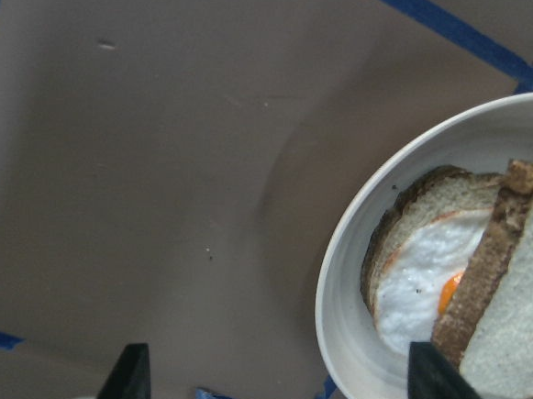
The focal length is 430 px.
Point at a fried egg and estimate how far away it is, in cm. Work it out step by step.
Position in the image: (436, 252)
Edge pixels: (386, 343), (453, 212)
Span in the image = sqrt((453 - 386)**2 + (343 - 212)**2) = 147 px
Actual span ~ 7.7 cm
Distance from the camera = focal length * actual span / span in the image = 430 * 7.7 / 147 = 22.5 cm
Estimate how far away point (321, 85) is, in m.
0.199
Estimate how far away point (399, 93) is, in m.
0.204
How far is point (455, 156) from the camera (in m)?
0.213
